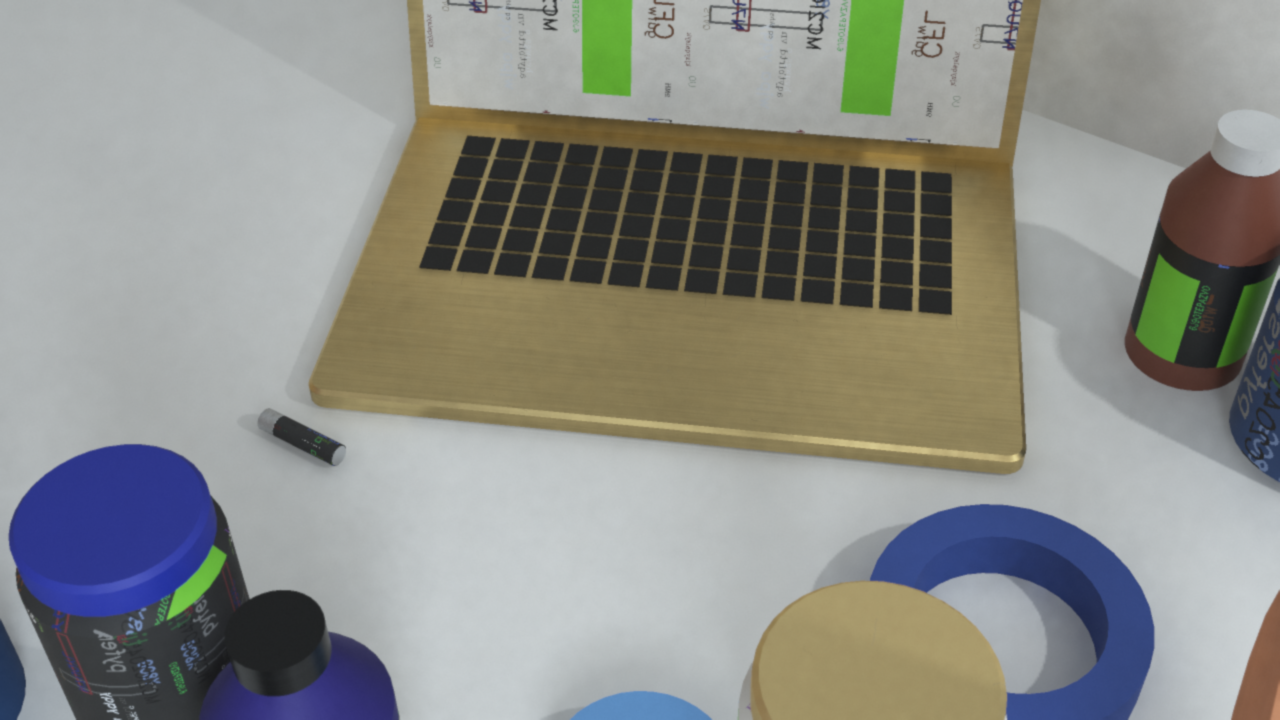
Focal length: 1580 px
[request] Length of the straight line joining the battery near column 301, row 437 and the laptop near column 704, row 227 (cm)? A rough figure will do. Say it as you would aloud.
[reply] twenty-three centimetres
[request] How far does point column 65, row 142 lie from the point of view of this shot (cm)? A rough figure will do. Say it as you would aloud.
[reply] eighty-nine centimetres
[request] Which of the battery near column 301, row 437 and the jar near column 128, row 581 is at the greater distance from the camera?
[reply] the battery
